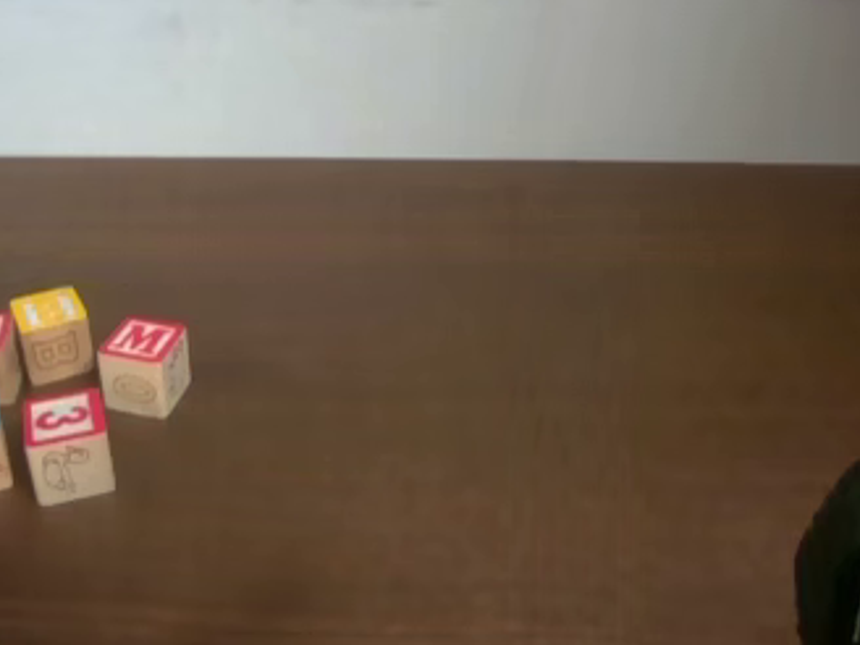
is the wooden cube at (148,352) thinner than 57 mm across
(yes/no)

yes

